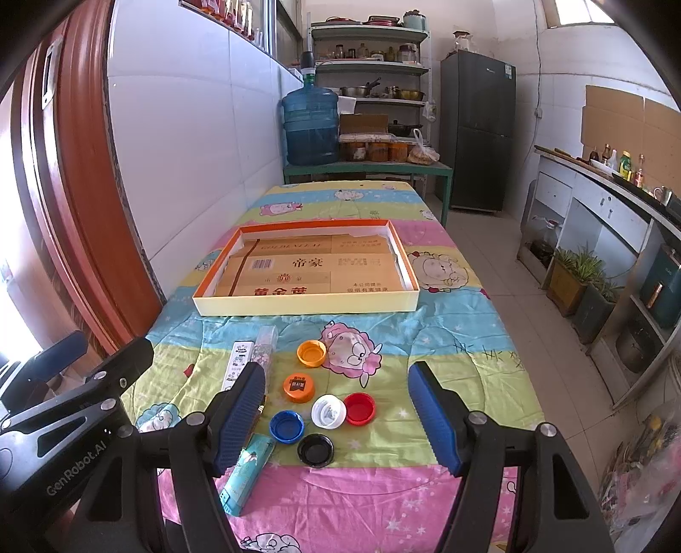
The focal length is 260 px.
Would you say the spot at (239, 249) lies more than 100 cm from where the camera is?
No.
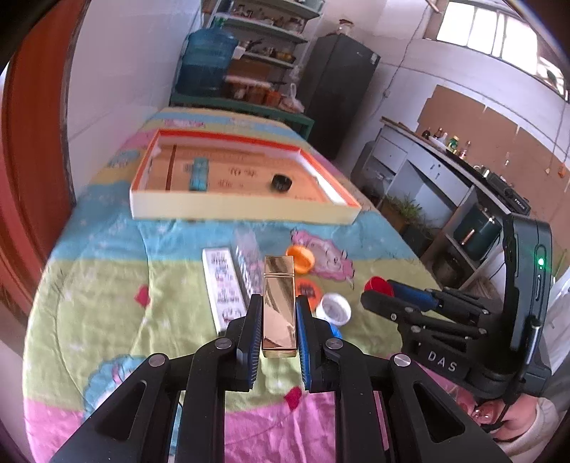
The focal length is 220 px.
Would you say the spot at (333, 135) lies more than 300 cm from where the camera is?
No.
